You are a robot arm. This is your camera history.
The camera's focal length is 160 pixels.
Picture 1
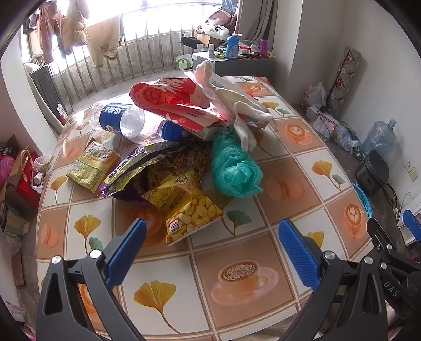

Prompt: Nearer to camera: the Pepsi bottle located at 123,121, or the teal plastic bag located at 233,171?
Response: It's the teal plastic bag.

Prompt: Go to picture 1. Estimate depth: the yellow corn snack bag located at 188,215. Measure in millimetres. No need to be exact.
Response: I'd say 162 millimeters.

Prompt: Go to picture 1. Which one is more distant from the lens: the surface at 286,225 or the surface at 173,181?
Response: The surface at 173,181 lies farther out.

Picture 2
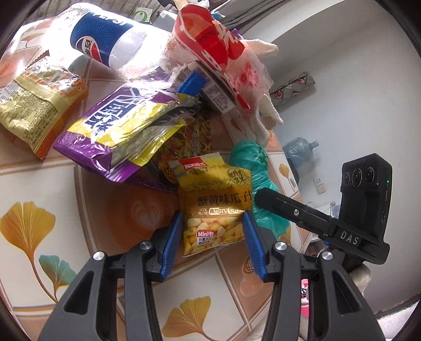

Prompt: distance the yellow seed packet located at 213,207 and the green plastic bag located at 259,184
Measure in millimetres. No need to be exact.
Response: Estimated: 66 millimeters.

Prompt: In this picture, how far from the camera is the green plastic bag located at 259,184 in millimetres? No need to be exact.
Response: The green plastic bag located at 259,184 sits about 158 millimeters away.

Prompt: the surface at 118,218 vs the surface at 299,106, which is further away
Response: I'd go with the surface at 299,106.

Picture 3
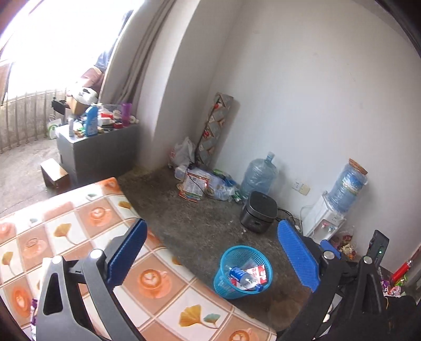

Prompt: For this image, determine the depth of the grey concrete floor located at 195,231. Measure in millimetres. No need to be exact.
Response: It's roughly 977 millimeters from the lens.

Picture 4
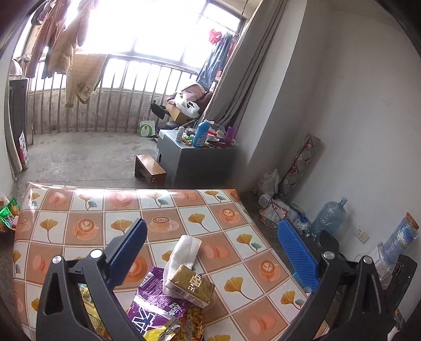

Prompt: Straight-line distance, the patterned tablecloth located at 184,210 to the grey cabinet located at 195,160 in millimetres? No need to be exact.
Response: Just about 717 millimeters.

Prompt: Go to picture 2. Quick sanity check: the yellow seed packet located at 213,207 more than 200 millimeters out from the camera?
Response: no

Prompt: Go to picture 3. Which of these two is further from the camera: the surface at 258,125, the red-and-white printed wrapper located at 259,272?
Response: The surface at 258,125, it's more distant.

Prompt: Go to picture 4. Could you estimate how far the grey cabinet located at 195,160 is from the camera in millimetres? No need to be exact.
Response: Somewhere near 1121 millimeters.

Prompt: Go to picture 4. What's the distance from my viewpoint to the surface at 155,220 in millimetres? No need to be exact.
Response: It's about 369 millimeters away.

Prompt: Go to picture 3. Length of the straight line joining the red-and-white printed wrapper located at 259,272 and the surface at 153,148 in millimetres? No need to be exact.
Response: The distance is about 1149 millimeters.

